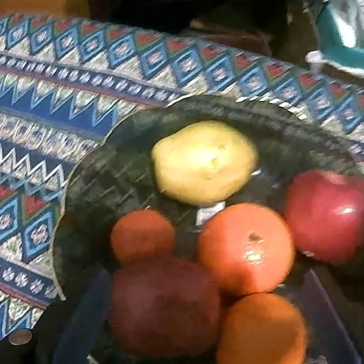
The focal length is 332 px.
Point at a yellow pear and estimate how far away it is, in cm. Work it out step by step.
Pixel: (204, 160)
Edges: (155, 180), (255, 146)
Apparent size = √((255 - 155)² + (180 - 146)²) = 106 px
Physical size ≈ 7.9 cm
Depth = focal length · physical size / apparent size = 332 · 7.9 / 106 = 24.7 cm
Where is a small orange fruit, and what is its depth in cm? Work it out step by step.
Pixel: (142, 235)
Edges: (110, 242), (174, 228)
Apparent size = √((174 - 110)² + (242 - 228)²) = 66 px
Physical size ≈ 4.5 cm
Depth = focal length · physical size / apparent size = 332 · 4.5 / 66 = 22.6 cm
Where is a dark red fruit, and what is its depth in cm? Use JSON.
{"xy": [161, 304], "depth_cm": 16.9}
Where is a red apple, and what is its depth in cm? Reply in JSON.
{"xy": [334, 215], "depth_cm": 20.6}
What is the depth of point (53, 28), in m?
0.33
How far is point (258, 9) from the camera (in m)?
0.65
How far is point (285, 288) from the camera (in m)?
0.24
